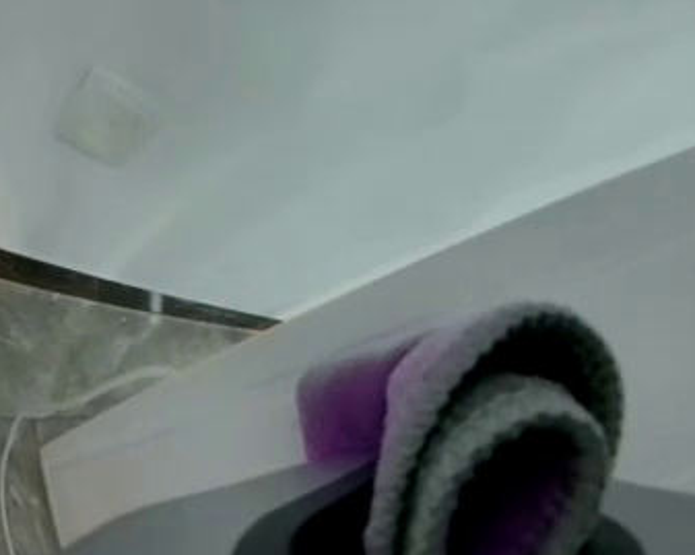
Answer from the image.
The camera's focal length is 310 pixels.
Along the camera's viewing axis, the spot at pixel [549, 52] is 26.8 cm out.
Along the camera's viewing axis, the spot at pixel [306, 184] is 43.7 cm out.
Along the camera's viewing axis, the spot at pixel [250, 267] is 59.9 cm out.
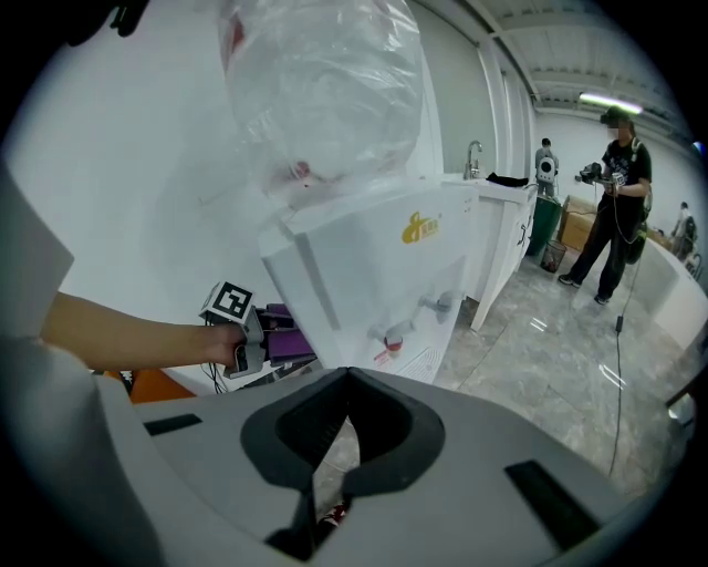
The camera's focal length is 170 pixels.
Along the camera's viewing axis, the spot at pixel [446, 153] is 79.5 cm out.
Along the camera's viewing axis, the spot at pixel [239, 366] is 22.3 cm out.
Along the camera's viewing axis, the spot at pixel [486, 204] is 55.8 cm out.
